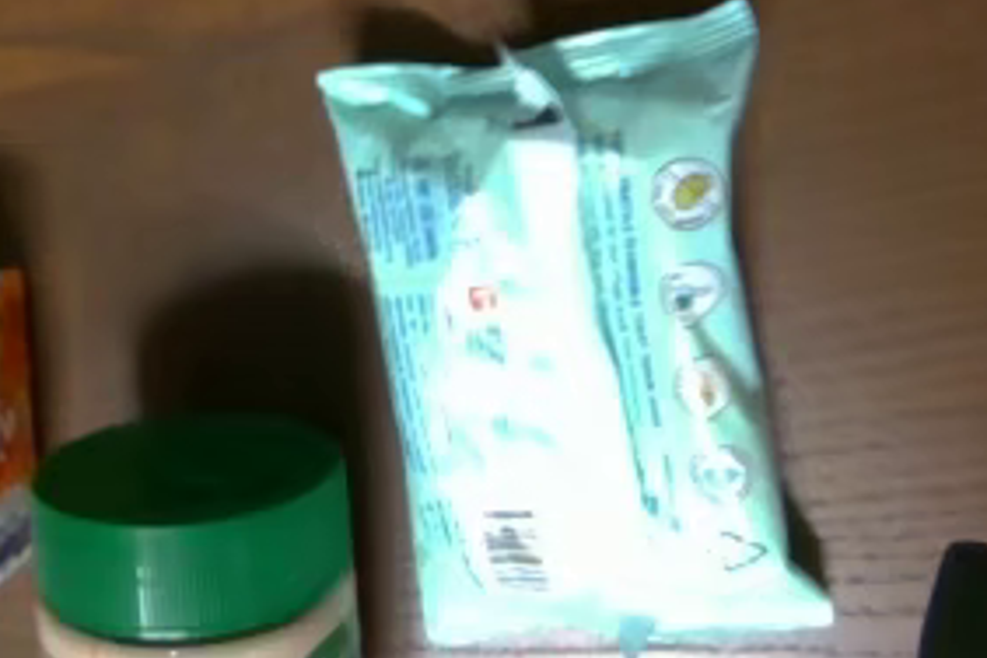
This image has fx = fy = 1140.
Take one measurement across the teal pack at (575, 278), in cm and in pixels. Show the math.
True size ~ 12.6 cm
Opposite edges: (536, 49), (638, 646)
Size in the image = sqrt((638 - 536)**2 + (646 - 49)**2) = 606 px
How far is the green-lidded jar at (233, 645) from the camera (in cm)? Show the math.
True size ~ 6.2 cm
Opposite edges: (48, 655), (359, 639)
Size in the image = sqrt((359 - 48)**2 + (655 - 639)**2) = 311 px
Depth = focal length * true size / size in the image = 1140 * 6.2 / 311 = 22.7 cm
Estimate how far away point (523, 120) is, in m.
0.22
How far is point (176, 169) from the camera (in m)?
0.26
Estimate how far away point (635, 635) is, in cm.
23.8
